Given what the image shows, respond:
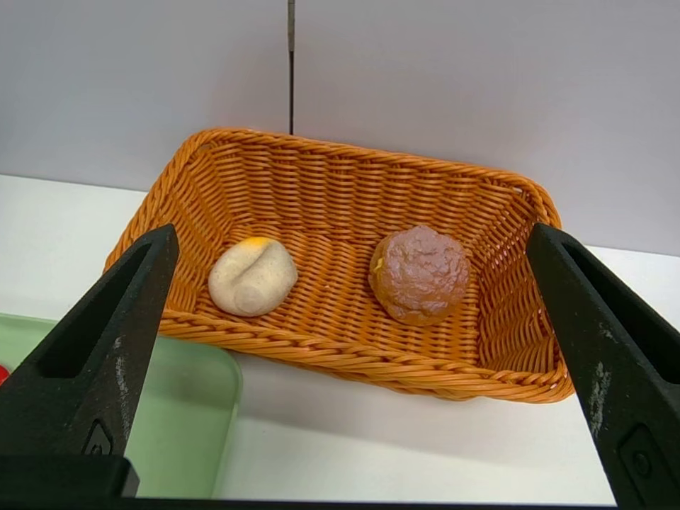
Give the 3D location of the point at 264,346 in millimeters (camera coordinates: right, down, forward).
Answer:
(-43, 52, 261)

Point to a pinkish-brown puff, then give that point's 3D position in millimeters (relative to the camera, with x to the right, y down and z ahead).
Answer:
(420, 272), at (56, 12, 331)

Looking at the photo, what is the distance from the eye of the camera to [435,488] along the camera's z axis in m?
0.306

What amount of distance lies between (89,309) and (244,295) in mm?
238

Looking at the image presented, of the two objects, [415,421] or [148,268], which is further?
[415,421]

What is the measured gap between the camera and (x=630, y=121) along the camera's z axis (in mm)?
362

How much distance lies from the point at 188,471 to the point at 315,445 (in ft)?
0.282

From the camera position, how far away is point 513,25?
1.038ft

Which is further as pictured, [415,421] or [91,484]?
[415,421]

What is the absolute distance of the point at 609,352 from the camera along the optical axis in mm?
87

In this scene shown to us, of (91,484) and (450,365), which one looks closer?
(91,484)

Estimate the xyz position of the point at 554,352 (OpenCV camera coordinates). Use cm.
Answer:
(12.6, 5.8, 28.0)

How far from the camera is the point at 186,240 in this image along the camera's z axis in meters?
0.359

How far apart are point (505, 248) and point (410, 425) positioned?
157 millimetres

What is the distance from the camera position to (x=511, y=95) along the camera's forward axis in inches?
13.87

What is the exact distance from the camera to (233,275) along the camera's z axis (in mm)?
341

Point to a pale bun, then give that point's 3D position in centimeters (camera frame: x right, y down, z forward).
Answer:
(252, 276), at (-6.4, 1.6, 33.3)

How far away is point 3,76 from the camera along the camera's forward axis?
0.373 m

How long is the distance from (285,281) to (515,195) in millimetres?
193
